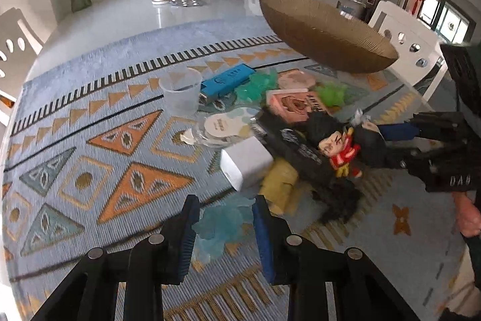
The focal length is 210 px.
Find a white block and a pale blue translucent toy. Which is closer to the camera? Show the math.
White block: at (246, 163), depth ~ 13.9 cm
Pale blue translucent toy: at (223, 224), depth ~ 10.3 cm
Compare the depths: 10.3 < 13.9
Answer: pale blue translucent toy
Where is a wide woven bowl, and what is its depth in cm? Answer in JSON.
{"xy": [323, 31], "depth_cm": 19.6}
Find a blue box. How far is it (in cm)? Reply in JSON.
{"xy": [228, 78], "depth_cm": 21.8}
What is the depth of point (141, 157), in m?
0.165
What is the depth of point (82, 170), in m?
0.152
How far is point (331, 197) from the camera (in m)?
0.136
